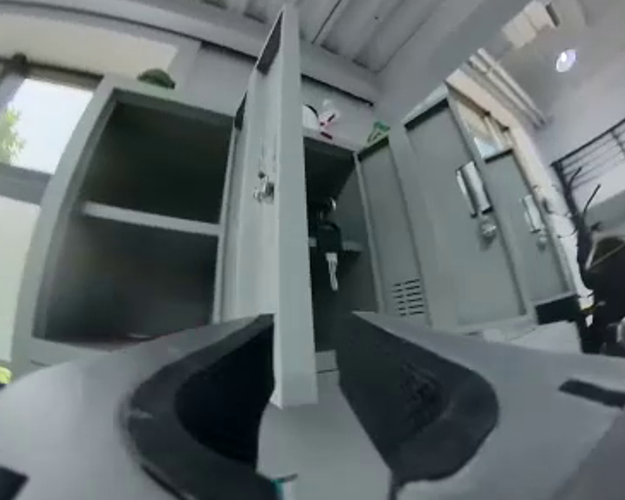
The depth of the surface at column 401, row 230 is 48.3 cm.
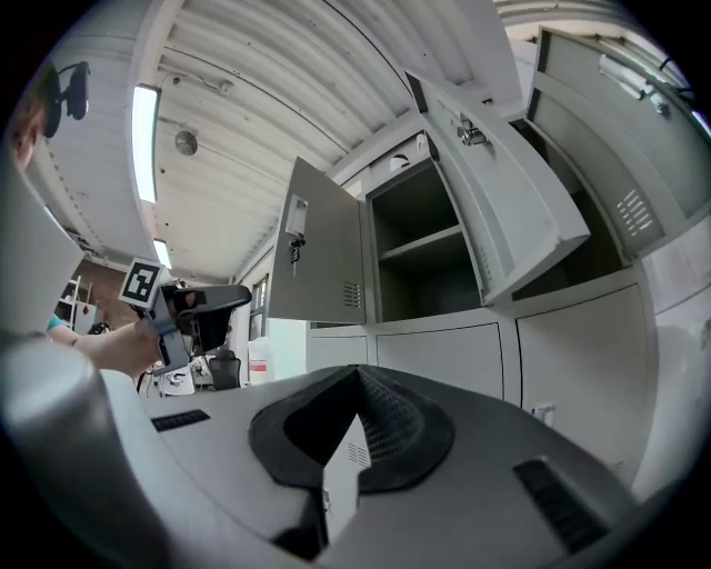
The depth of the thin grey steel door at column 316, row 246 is 35.9 cm.
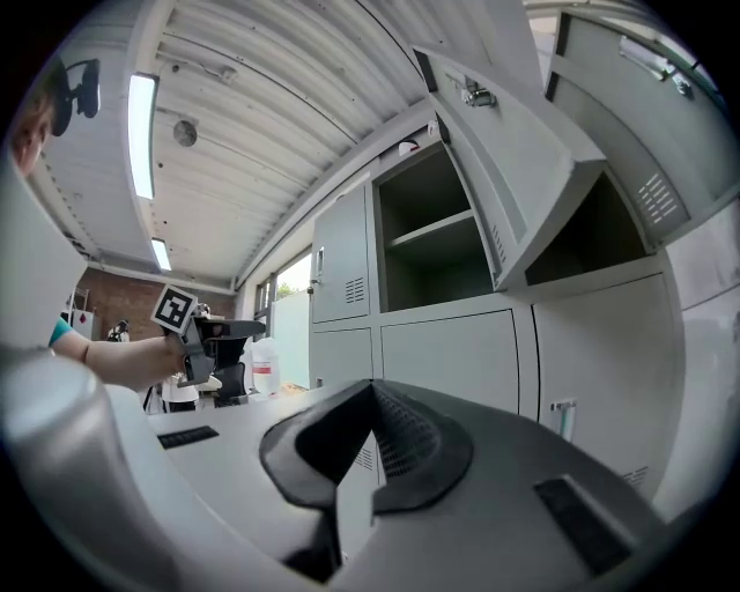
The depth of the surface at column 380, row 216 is 48.1 cm.
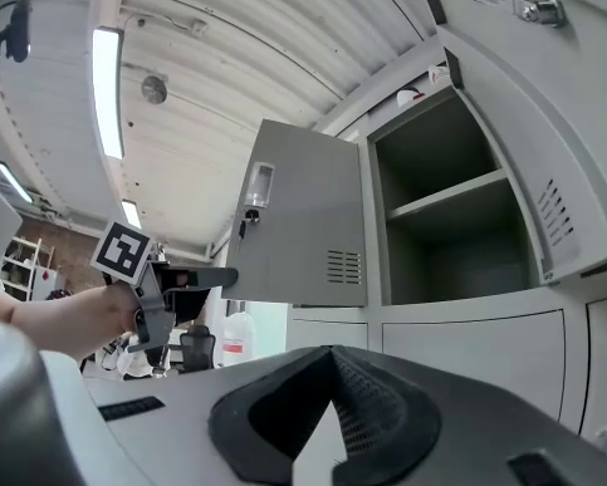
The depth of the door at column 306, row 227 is 34.3 cm.
